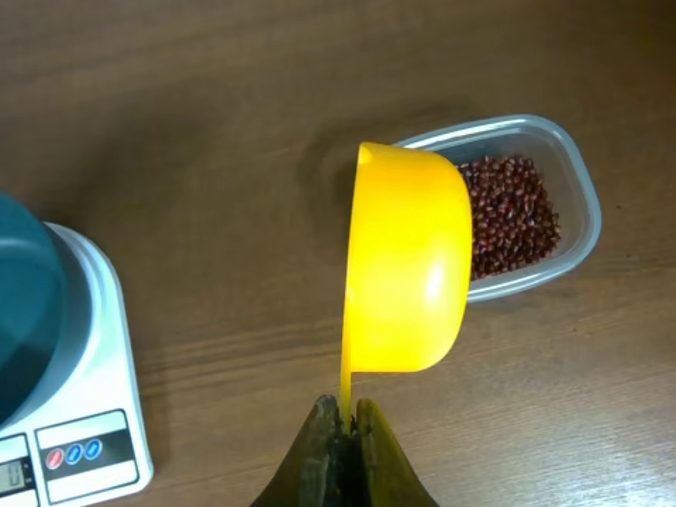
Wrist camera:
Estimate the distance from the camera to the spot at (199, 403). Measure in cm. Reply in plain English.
Approximately 36.3 cm.
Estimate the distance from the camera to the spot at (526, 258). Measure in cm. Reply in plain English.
Approximately 33.6 cm.
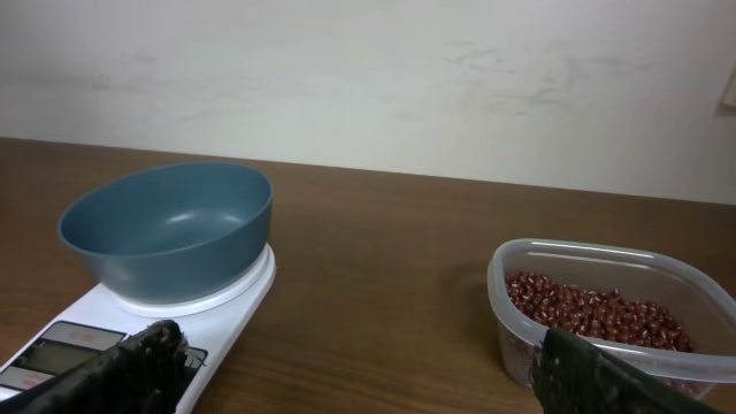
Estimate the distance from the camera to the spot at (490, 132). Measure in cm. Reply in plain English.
Approximately 57.8 cm.
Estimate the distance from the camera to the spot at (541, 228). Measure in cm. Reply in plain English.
Approximately 48.5 cm.
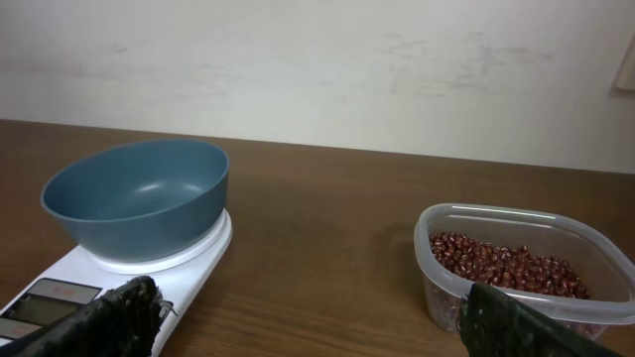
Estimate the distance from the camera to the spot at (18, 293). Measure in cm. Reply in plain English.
Approximately 31.4 cm.
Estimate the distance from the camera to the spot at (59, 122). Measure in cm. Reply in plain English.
Approximately 76.1 cm.
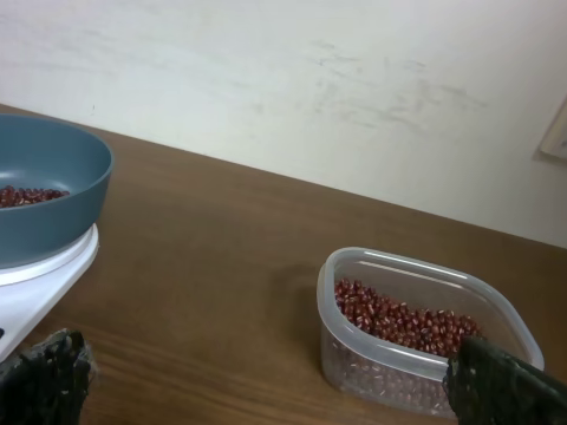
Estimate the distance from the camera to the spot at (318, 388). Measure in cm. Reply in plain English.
Approximately 29.6 cm.
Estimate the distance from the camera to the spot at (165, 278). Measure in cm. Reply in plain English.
Approximately 36.2 cm.
